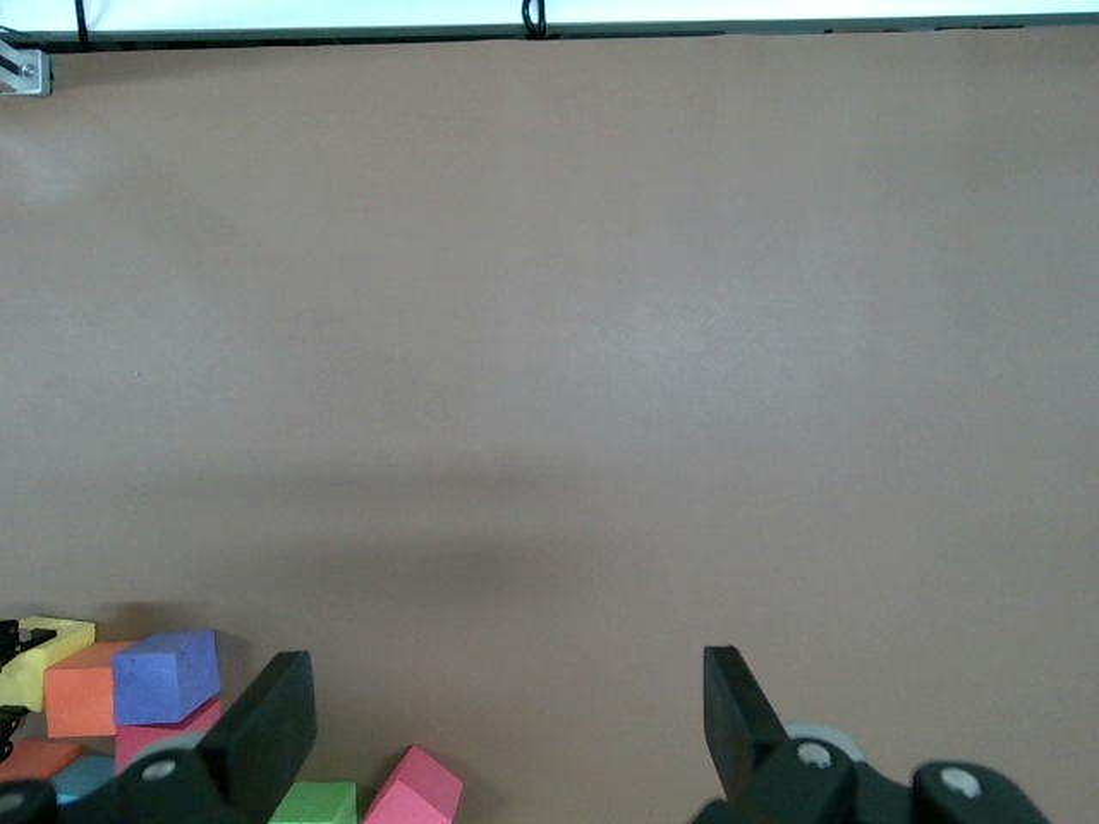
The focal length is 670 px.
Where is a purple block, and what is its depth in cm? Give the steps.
Position in the image: (165, 677)
Opposite edges: (163, 634), (168, 723)
Span in pixels = √((168 − 163)² + (723 − 634)²) = 89 px
Physical span ≈ 7.8 cm
Depth = focal length × physical span / span in pixels = 670 × 7.8 / 89 = 58.7 cm
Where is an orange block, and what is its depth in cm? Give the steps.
Position in the image: (81, 678)
Opposite edges: (88, 648), (88, 735)
Span in pixels = 735 − 648 = 87 px
Physical span ≈ 7.4 cm
Depth = focal length × physical span / span in pixels = 670 × 7.4 / 87 = 57.0 cm
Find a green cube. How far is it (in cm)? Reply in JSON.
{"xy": [315, 793], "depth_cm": 60.2}
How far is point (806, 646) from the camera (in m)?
0.599
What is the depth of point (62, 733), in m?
0.566
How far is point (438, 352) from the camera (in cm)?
61.1
